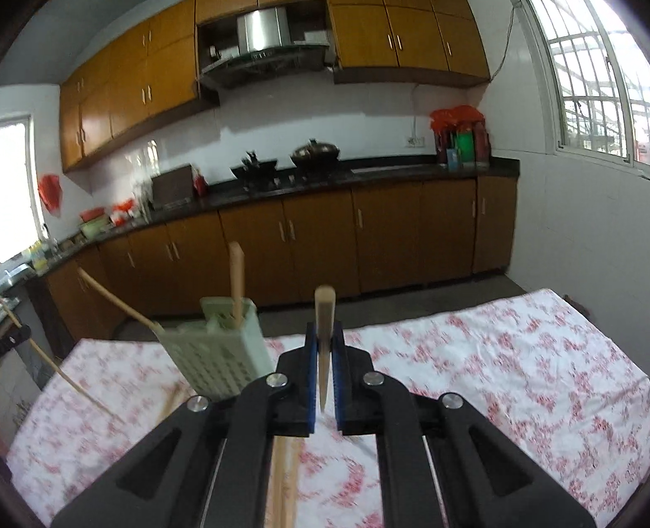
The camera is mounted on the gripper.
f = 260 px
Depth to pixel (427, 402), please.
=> Somewhere near 0.070 m.
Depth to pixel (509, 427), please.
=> Somewhere near 0.203 m.
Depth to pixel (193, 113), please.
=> Somewhere near 1.531 m.
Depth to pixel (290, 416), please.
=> Somewhere near 0.066 m.
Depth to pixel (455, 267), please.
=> Somewhere near 1.545 m.
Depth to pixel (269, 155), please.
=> Somewhere near 1.757 m.
